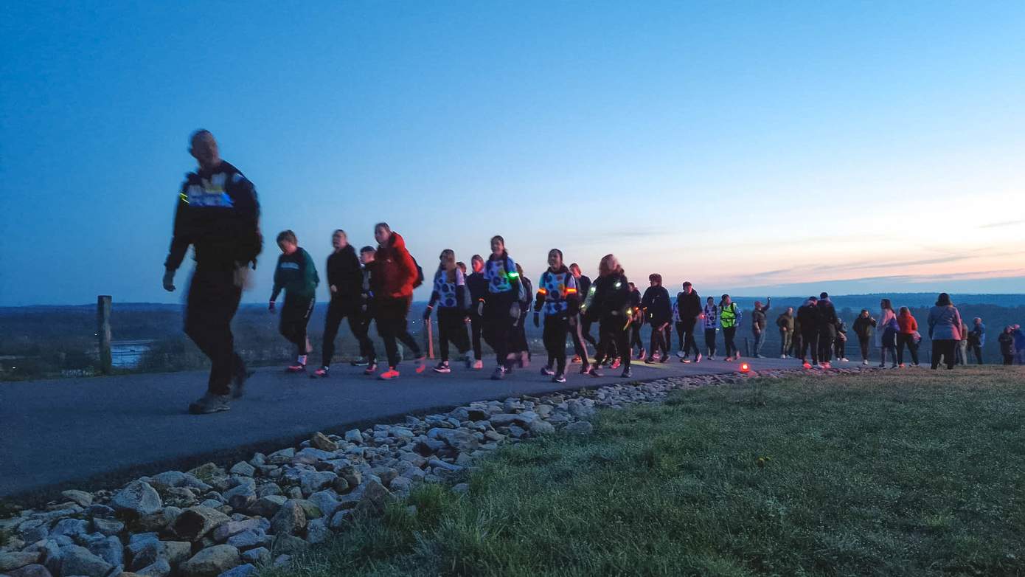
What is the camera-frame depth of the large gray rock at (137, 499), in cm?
369.7
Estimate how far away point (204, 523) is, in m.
3.496
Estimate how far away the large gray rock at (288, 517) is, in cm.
359.8
